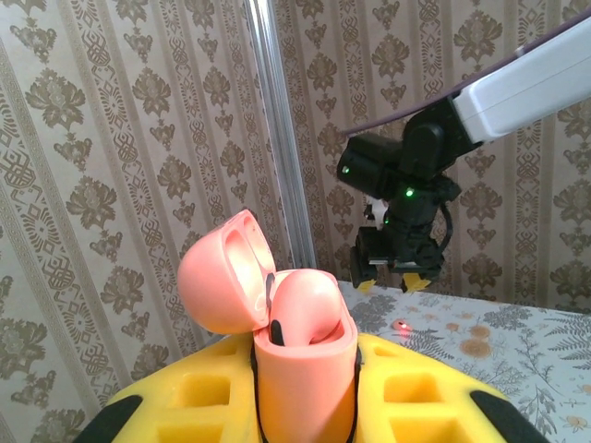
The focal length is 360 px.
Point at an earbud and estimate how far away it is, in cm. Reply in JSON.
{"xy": [307, 306], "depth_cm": 7.2}
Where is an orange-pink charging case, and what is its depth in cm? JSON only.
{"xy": [307, 382], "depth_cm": 6.4}
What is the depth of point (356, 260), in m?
0.496
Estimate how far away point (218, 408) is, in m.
0.062
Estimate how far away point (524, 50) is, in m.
0.307
